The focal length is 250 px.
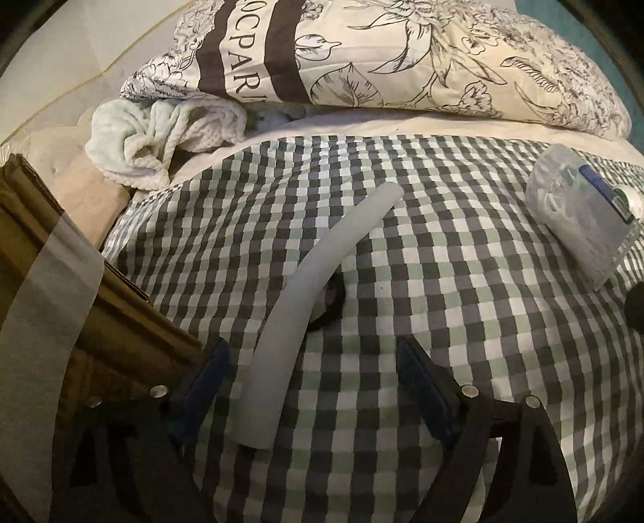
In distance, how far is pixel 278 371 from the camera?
0.108m

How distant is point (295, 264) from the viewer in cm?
15.6

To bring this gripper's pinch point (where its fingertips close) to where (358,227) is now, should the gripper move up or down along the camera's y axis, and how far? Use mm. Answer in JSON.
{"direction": "up", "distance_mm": 65}

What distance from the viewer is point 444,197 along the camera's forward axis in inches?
6.08

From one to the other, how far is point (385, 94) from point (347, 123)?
0.076 meters

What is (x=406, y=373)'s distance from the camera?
0.300ft

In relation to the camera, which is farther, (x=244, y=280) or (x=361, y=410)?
(x=244, y=280)

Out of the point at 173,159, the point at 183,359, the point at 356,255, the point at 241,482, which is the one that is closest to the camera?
the point at 241,482

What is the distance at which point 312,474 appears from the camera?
0.080 metres

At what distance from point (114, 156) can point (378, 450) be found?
0.484 m

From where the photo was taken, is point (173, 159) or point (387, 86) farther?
point (173, 159)

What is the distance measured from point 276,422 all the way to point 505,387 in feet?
0.346

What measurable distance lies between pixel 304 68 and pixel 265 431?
1.050ft

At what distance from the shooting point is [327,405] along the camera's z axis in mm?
99

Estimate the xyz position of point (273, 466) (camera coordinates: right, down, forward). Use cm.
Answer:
(-1.8, 8.5, 8.6)

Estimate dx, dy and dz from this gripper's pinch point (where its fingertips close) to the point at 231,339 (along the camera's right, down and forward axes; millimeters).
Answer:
(-48, 3, 7)

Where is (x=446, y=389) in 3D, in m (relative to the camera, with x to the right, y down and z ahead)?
(0.046, 0.039, 0.070)

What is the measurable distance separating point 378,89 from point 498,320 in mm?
273

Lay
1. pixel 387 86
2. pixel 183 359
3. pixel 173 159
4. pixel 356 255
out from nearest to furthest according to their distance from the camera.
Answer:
pixel 183 359 < pixel 356 255 < pixel 387 86 < pixel 173 159

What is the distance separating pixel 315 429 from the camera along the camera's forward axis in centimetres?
9.3

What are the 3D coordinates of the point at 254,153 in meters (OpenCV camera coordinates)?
(-0.055, -0.116, 0.211)

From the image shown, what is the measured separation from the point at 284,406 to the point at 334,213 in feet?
0.430

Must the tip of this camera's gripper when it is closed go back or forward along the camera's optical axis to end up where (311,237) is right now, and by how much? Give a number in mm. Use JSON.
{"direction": "forward", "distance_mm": 36}

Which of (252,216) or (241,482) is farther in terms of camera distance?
(252,216)

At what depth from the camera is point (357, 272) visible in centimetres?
13.9

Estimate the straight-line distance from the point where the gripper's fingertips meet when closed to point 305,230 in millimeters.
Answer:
78

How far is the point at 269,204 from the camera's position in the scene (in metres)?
0.199
